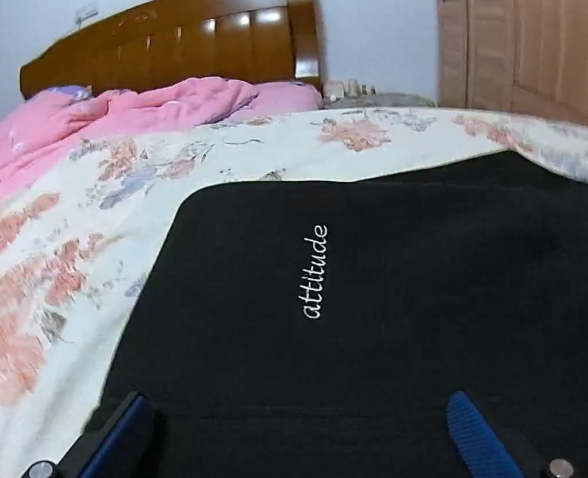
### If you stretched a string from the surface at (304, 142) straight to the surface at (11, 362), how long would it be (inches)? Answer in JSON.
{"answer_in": 14.6}

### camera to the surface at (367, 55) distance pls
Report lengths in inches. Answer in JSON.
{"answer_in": 65.5}

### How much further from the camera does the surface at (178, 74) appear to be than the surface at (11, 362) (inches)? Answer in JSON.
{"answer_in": 55.4}

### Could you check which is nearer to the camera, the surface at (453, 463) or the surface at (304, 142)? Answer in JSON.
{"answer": "surface at (453, 463)"}

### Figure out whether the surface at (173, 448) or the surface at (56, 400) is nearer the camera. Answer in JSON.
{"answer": "surface at (173, 448)"}

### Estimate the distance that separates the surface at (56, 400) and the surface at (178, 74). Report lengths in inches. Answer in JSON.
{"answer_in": 69.2}

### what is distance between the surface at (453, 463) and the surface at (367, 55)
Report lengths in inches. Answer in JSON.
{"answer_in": 75.5}

